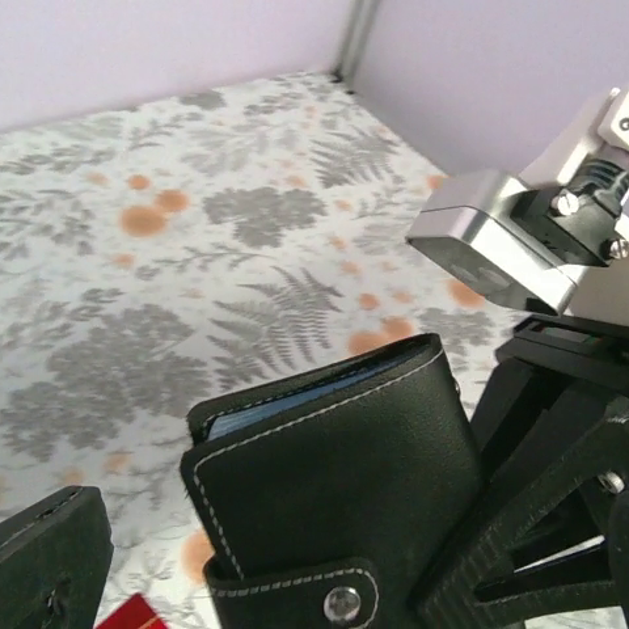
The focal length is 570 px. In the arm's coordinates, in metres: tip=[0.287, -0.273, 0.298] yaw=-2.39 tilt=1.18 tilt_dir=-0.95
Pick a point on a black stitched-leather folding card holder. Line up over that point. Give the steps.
Black stitched-leather folding card holder: at (337, 484)
Spot straight below the gripper: (282, 620)
Error right in the picture ≈ 0.007 m
Error up in the picture ≈ 0.028 m
Picture right, in the arm's axes = (cos(yaw), sin(yaw)) = (cos(-2.39), sin(-2.39)) = (-0.731, -0.683)
Picture up, in the arm's axes = (-sin(yaw), cos(yaw)) = (0.683, -0.731)
Move = error right × picture right + error up × picture up = 0.007 × (-0.731, -0.683) + 0.028 × (0.683, -0.731) = (0.014, -0.025) m
New position = tip + move = (0.287, -0.273) + (0.014, -0.025) = (0.301, -0.298) m
Length of the move = √(0.014² + (-0.025)²) = 0.029 m
Lined up before moving (within 0.02 m)? 0.029 ≥ 0.02, so no
